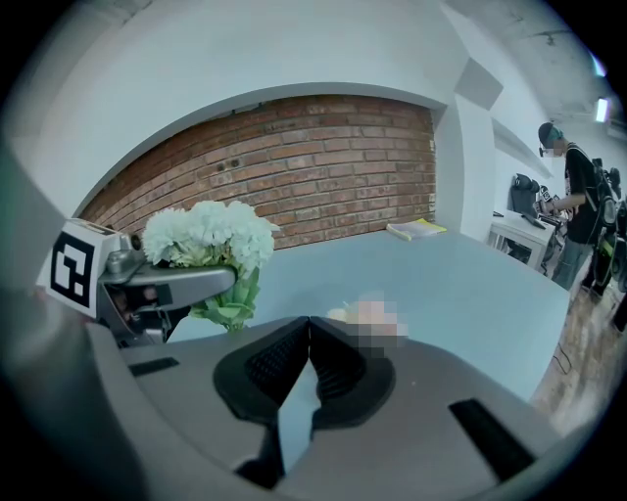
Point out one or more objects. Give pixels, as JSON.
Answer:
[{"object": "person", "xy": [573, 196]}]

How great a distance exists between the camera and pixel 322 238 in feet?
2.415

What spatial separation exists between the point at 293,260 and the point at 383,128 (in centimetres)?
75.6

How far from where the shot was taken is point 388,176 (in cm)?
65.3

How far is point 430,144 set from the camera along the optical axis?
1.955 ft

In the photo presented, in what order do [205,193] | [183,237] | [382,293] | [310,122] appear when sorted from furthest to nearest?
[205,193] > [310,122] > [382,293] > [183,237]

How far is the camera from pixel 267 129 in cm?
52.5

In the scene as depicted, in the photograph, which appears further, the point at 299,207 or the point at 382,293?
the point at 299,207

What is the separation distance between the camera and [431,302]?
0.280 m

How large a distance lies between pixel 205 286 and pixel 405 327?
33.4 centimetres

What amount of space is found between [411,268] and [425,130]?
2.585ft

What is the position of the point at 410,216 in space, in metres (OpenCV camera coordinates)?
(0.569, -0.169, 0.744)

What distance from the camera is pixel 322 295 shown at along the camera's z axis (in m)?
0.386

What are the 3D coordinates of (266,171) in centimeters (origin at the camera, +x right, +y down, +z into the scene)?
(-19.2, -32.6, 59.3)

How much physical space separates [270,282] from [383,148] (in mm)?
777

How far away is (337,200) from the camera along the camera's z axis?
2.212ft

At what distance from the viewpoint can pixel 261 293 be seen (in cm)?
43.3

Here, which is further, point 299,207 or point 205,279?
point 299,207
